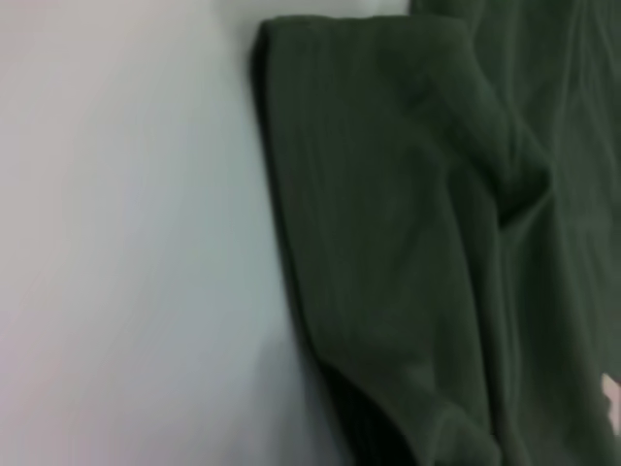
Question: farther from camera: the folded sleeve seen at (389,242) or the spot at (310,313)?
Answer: the folded sleeve seen at (389,242)

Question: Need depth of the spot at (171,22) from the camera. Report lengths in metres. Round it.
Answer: 0.16m

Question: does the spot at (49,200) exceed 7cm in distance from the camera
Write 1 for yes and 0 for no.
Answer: 1

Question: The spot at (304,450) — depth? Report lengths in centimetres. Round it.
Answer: 18cm

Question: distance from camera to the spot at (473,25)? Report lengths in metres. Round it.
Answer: 0.25m

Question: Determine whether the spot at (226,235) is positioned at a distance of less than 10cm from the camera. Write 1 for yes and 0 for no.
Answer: 0

